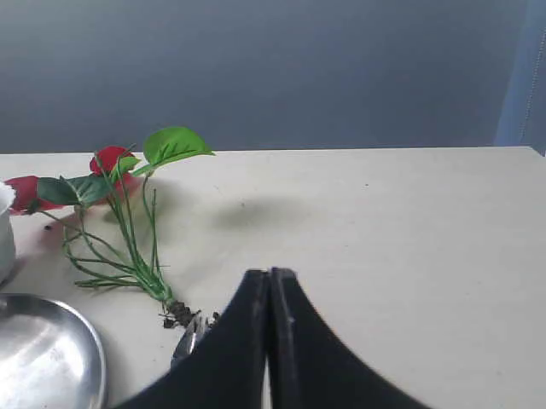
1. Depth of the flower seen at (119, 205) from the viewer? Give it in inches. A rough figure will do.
roughly 19 inches
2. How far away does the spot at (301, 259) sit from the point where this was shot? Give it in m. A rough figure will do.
roughly 0.44 metres
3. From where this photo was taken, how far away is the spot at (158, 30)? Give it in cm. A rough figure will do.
roughly 87 centimetres
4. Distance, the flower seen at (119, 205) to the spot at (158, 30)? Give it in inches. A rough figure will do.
roughly 20 inches
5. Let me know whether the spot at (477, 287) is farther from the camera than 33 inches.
no
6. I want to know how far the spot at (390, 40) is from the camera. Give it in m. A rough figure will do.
roughly 0.84 metres
